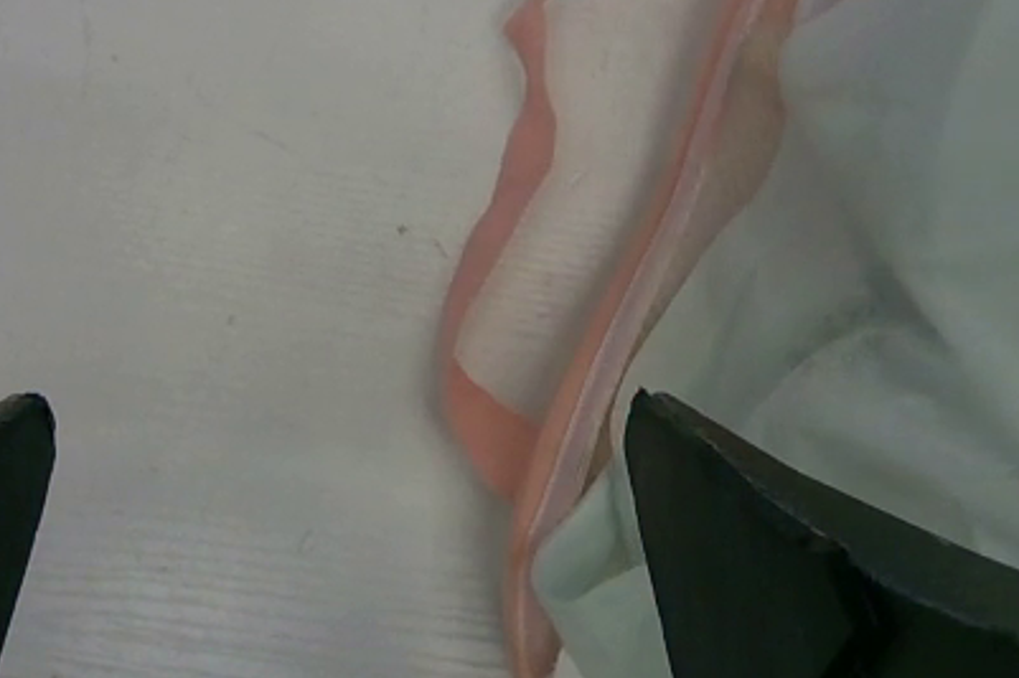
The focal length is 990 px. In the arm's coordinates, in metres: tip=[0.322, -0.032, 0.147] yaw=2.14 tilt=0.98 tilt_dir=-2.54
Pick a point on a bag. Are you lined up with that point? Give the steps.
Bag: pixel (908, 255)
Going straight down, the gripper lands at: (389, 399)
Offset right in the picture ≈ 0.109 m
Offset up in the picture ≈ 0.031 m
Picture right, in the arm's axes = (cos(yaw), sin(yaw)) = (cos(2.14), sin(2.14)) = (-0.539, 0.842)
Picture up, in the arm's axes = (-sin(yaw), cos(yaw)) = (-0.842, -0.539)
Move = offset right × picture right + offset up × picture up = 0.109 × (-0.539, 0.842) + 0.031 × (-0.842, -0.539) = (-0.085, 0.075) m
Goal = tip + move = (0.322, -0.032) + (-0.085, 0.075) = (0.237, 0.043) m
Length of the move = √((-0.085)² + 0.075²) = 0.113 m
Lined up (within 0.02 m)? 0.113 ≥ 0.02, so no
